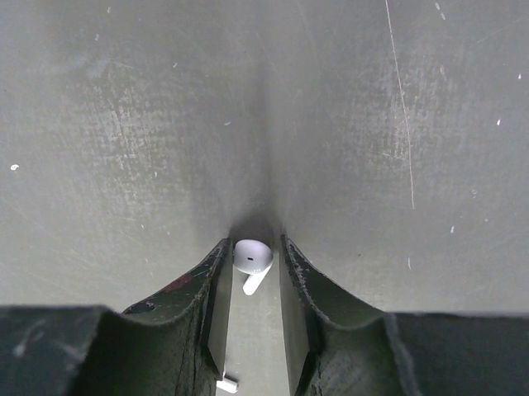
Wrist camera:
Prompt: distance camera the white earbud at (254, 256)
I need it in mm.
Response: 145 millimetres.

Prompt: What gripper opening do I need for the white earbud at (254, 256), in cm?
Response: 1.6 centimetres.

